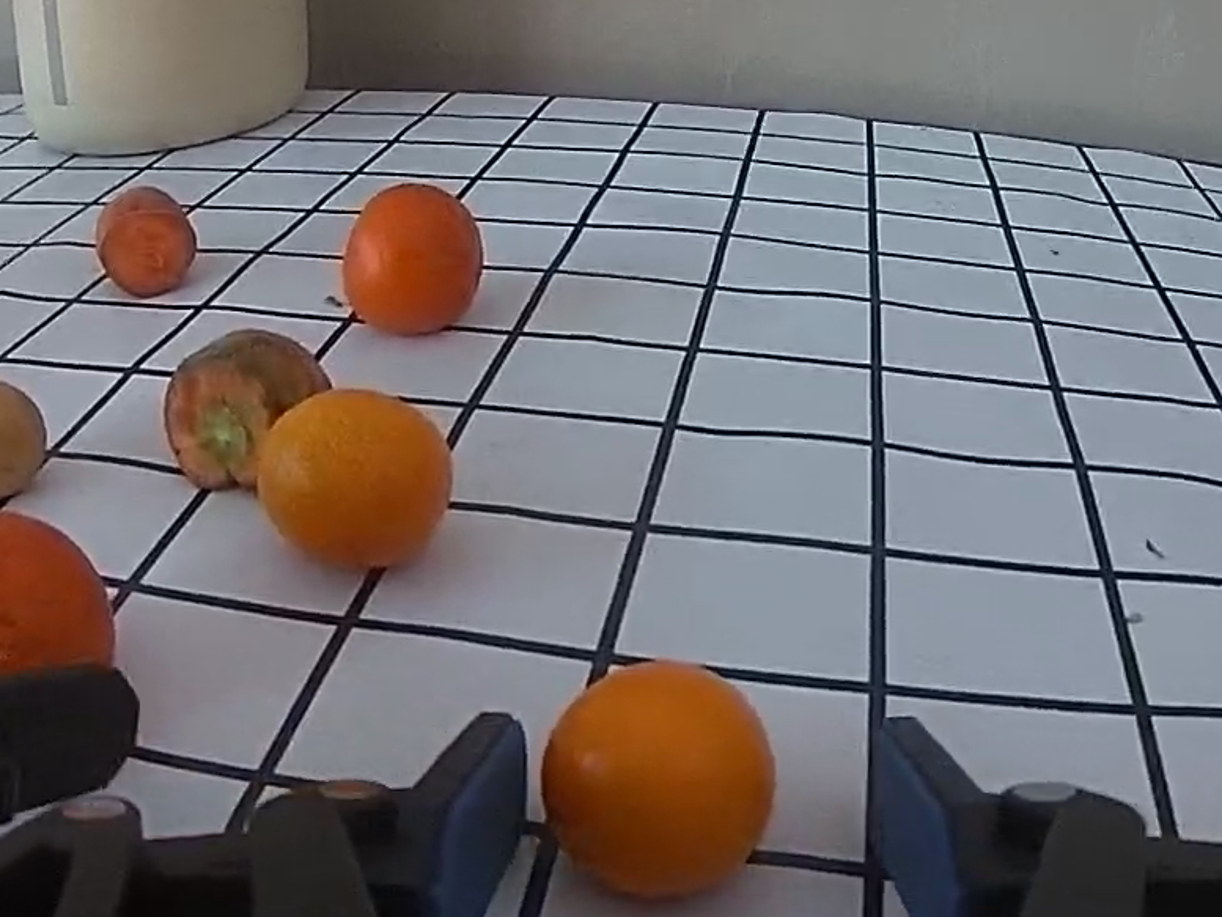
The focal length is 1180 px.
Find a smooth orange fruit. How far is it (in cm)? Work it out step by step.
Position in the image: (412, 258)
Edge pixels: (412, 184), (412, 334)
Size in the image = 334 - 184 = 150 px
Physical size ≈ 3.9 cm
Distance = focal length × physical size / size in the image = 1180 × 3.9 / 150 = 30.7 cm
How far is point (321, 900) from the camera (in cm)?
7.6
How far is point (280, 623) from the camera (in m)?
0.206
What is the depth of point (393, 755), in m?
0.180
